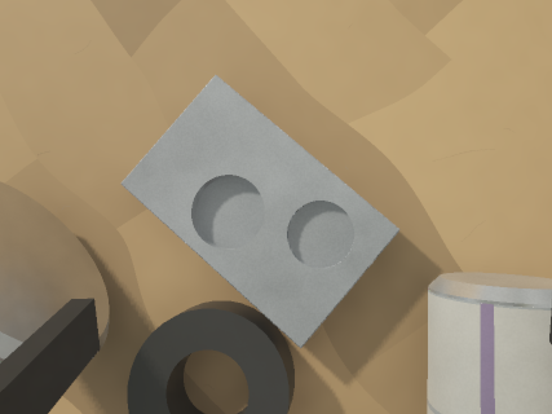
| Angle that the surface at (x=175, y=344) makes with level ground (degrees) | 0 |
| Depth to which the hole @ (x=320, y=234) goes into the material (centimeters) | 0.4 |
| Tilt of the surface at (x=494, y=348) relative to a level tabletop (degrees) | 24 |
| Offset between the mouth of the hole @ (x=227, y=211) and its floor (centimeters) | 0.6 |
